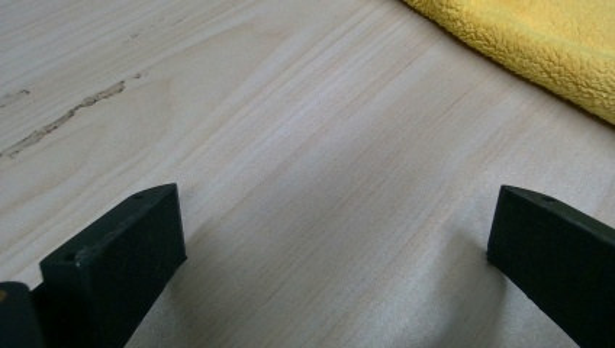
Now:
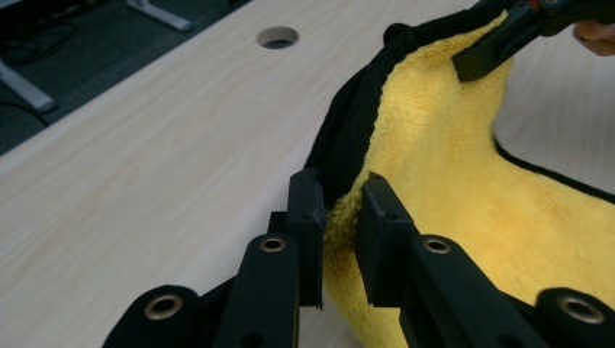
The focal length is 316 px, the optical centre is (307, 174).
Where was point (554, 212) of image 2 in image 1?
out of view
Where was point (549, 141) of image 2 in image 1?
out of view
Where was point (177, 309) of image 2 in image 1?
on the gripper
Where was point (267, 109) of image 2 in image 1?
out of view
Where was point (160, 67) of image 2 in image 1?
out of view
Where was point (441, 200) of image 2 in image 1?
out of view
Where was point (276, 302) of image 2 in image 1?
on the gripper
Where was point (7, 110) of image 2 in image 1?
out of view
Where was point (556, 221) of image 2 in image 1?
out of view
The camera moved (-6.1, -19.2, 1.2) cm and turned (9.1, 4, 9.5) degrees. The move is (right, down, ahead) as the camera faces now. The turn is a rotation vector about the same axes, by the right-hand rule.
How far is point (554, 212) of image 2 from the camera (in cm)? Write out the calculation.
Same point in image 1: out of view, so can't triangulate
Depth by eye ≈ 21.4 cm
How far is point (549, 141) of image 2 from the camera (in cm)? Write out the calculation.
Same point in image 1: out of view, so can't triangulate
Depth by eye ≈ 26.6 cm
